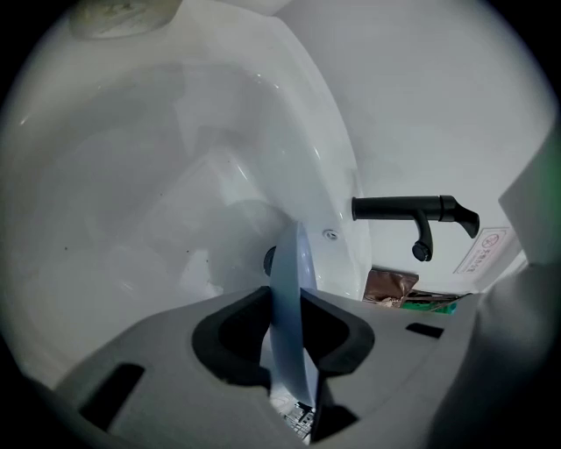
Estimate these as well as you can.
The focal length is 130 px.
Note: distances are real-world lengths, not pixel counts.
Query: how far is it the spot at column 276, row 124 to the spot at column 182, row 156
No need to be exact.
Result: About 11 cm, straight-line.
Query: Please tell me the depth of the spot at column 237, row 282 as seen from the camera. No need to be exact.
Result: 19 cm.
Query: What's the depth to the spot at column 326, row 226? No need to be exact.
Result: The depth is 22 cm.
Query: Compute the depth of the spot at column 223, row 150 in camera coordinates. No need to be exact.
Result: Roughly 15 cm.
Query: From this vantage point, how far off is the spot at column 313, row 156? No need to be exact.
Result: 14 cm or so.
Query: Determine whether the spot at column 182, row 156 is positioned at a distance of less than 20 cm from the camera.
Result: yes
